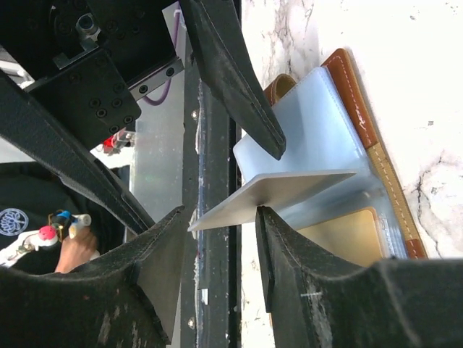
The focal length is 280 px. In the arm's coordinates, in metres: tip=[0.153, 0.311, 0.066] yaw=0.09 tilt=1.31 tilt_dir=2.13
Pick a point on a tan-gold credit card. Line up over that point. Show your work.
Tan-gold credit card: at (348, 235)
Where the gripper would land: (222, 213)
Error right in the image: about 0.040 m
Error up in the image: about -0.013 m
Image right, in the arm's axes = (cos(yaw), sin(yaw)) = (cos(0.09), sin(0.09)) = (0.996, 0.090)
Image up, in the arm's axes = (-sin(yaw), cos(yaw)) = (-0.090, 0.996)
Move = error right * image right + error up * image up = 0.040 * (0.996, 0.090) + (-0.013) * (-0.090, 0.996) = (0.041, -0.009) m
New position = tip + move = (0.153, 0.311) + (0.041, -0.009) = (0.194, 0.302) m
Length of the move = sqrt(0.041^2 + (-0.009)^2) = 0.042 m
Lined up before moving (within 0.02 m)? 0.042 >= 0.02, so no
